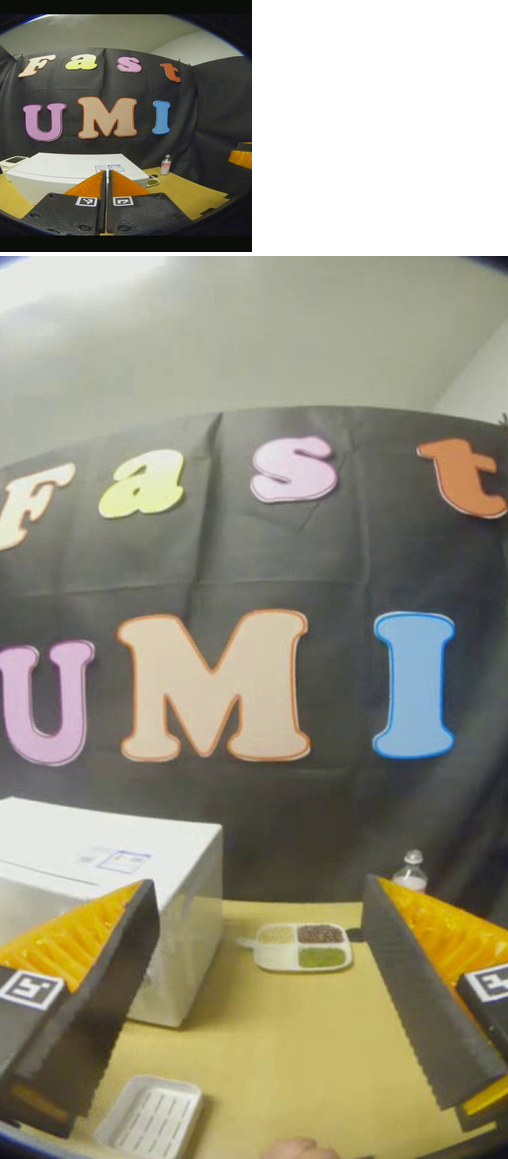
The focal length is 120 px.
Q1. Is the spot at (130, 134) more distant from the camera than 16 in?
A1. yep

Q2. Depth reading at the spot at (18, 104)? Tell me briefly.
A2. 19.6 in, roughly.

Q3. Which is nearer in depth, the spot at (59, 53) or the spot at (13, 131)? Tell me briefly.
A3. Pretty sure it's the spot at (13, 131).

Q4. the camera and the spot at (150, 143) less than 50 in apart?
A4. yep

